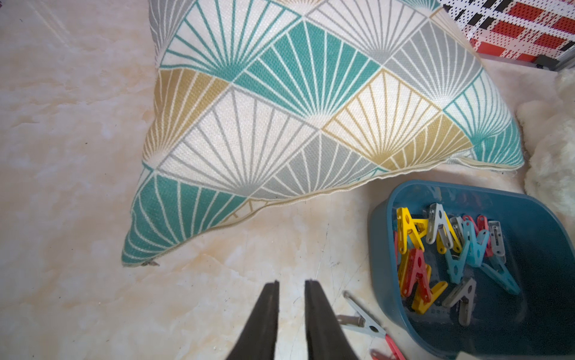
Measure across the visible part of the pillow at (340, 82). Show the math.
Actual span: about 30.5 cm
Endpoints: (148, 132), (472, 48)
Span in pixels = sqrt((472 - 148)^2 + (132 - 48)^2) = 335 px
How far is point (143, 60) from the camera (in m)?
0.318
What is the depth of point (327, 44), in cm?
15.8
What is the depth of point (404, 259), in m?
0.263
